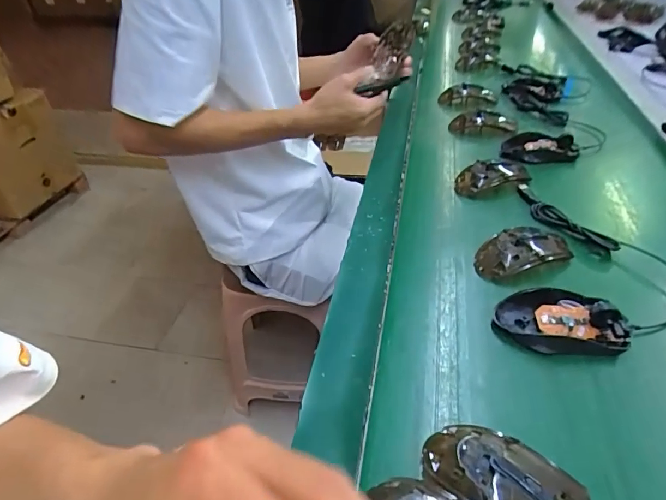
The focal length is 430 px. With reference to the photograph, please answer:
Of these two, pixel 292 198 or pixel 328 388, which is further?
pixel 292 198

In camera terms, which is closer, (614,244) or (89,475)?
(89,475)

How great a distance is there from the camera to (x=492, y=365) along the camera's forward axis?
1.235 ft

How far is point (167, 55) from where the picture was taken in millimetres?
540

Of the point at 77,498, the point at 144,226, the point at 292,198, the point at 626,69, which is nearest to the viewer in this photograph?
the point at 77,498

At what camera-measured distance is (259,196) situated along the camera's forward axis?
0.78 meters

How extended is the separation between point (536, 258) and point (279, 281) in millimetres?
518

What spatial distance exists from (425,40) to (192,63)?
92.0 cm

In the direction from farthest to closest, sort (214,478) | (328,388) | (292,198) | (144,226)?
(144,226)
(292,198)
(328,388)
(214,478)

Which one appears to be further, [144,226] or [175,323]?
[144,226]

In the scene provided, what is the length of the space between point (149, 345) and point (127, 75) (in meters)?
1.07

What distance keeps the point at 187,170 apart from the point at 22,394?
1.618 feet

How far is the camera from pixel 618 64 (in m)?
1.02

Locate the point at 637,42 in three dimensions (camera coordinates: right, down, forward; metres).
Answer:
(0.780, -0.531, 1.114)

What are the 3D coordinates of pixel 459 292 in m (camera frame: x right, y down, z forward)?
(0.129, 0.044, 0.446)

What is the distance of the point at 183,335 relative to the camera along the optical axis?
1438 millimetres

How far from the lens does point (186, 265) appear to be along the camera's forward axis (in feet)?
5.64

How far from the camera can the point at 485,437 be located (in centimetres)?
30.1

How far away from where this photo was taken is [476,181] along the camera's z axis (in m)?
0.57

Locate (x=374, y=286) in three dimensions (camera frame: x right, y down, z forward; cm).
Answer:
(4.3, 3.8, 45.1)

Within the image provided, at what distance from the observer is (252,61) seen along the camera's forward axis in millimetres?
688

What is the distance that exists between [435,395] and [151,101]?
498 millimetres

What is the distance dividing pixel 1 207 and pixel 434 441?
212.1cm
